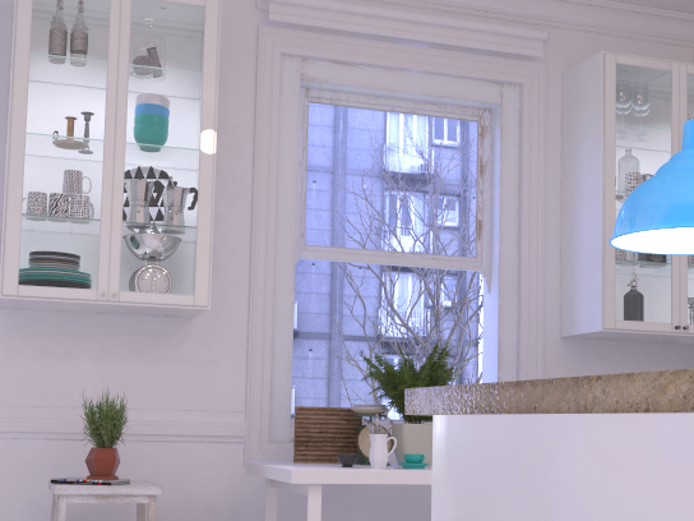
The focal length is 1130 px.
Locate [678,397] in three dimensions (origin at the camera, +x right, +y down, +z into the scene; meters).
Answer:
(0.34, 0.14, 1.17)

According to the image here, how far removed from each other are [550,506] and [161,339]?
3.66 m

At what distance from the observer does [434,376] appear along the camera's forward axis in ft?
15.3

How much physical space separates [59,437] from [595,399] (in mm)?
3754

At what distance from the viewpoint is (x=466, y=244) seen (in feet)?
18.3

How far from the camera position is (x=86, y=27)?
15.1ft

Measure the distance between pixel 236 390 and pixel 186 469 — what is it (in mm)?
406

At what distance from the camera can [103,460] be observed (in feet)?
14.0

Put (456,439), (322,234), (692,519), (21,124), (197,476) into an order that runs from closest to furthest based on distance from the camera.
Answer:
(692,519) → (456,439) → (21,124) → (197,476) → (322,234)

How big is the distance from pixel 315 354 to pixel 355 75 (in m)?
3.57

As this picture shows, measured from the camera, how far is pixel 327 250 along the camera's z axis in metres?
5.34

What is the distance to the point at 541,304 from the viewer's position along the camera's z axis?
5477 millimetres

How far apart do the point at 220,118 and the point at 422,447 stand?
1.74 metres

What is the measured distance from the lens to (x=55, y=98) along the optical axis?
4520mm

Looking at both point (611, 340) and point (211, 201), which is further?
point (611, 340)

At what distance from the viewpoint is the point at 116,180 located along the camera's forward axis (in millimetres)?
4549

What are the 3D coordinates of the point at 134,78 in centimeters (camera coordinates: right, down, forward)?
(-86, -73, 463)

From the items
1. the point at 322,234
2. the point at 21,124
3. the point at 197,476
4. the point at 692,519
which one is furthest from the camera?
the point at 322,234

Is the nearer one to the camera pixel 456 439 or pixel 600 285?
pixel 456 439

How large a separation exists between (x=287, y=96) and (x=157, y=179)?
0.94 meters

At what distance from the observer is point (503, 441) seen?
5.09 ft

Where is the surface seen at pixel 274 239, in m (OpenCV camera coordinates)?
(-0.33, -0.09, 5.16)

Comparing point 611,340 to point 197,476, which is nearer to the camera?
point 197,476
